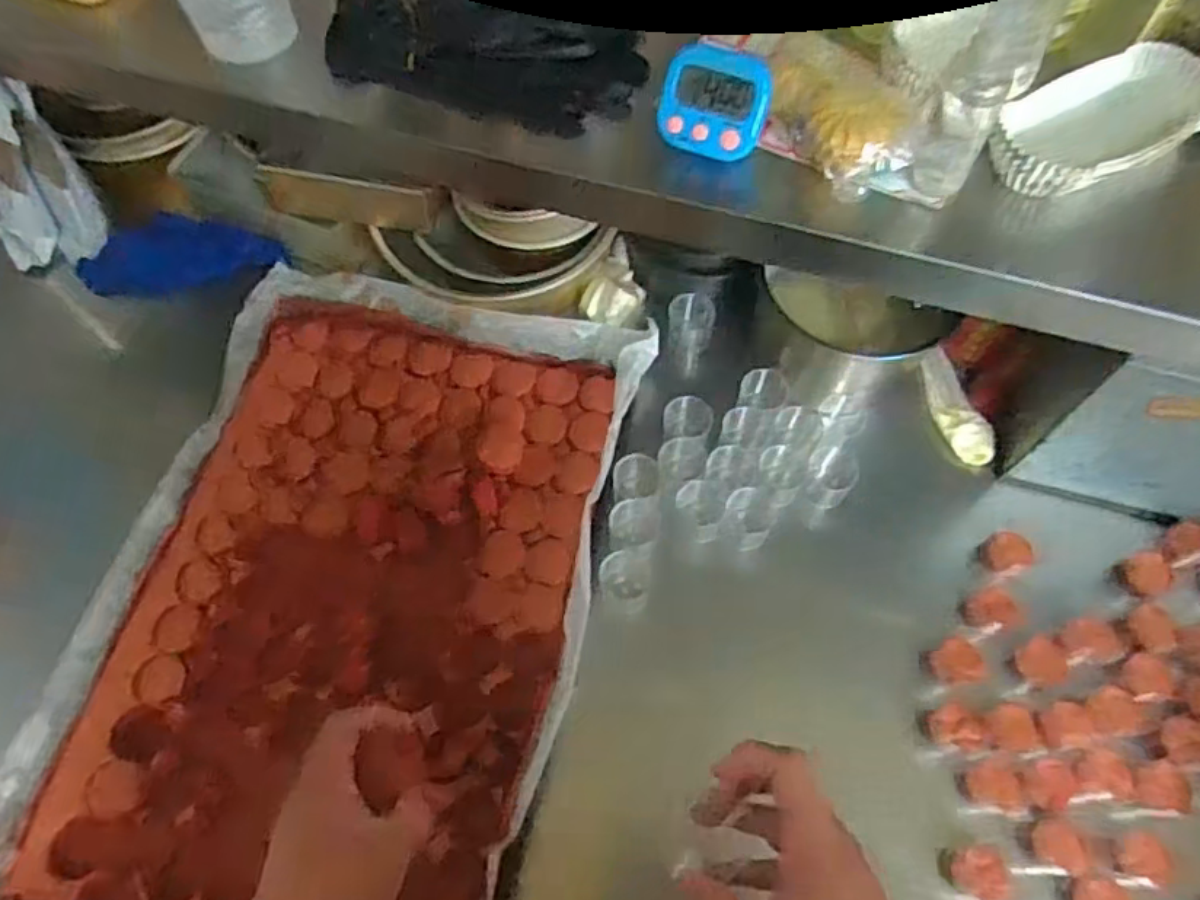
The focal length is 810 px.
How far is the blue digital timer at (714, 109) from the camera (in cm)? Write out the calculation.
Opposite edges: (731, 48), (700, 157)
True size ≈ 7.4 cm
Size in pixels = √((731 − 700)² + (157 − 48)²) = 113 px
Depth = focal length × true size ÷ size in pixels = 810 × 7.4 ÷ 113 = 53.0 cm
